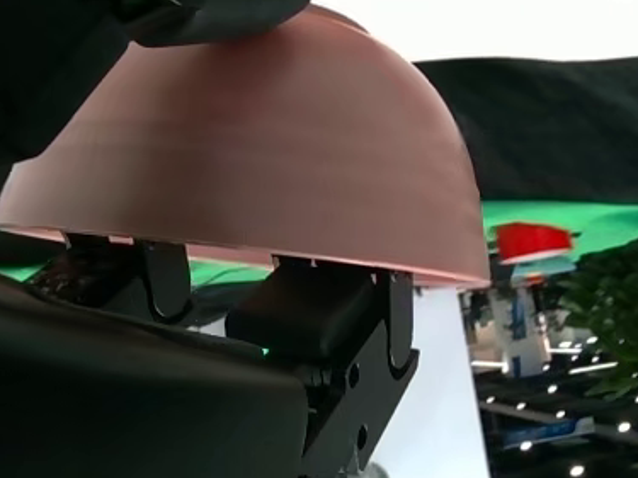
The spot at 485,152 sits 771 millimetres from the camera.
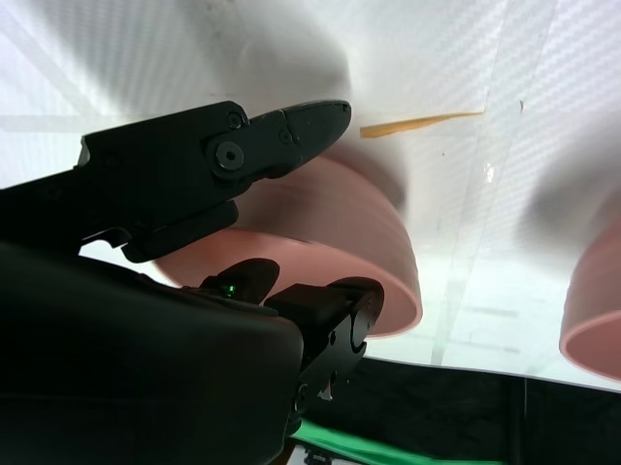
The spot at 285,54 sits 133 millimetres from the camera.
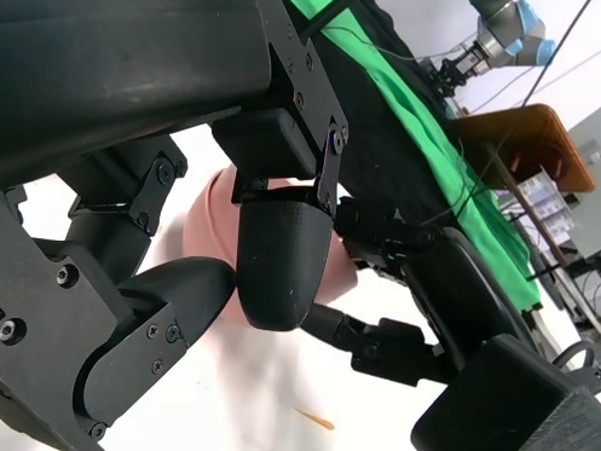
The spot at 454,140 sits 1237 millimetres from the camera.
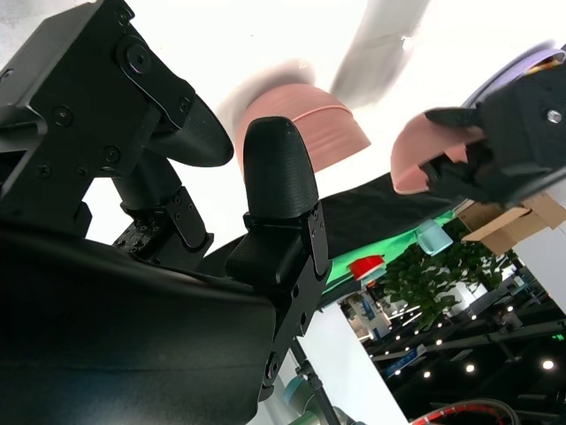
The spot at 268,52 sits 277 millimetres from the camera.
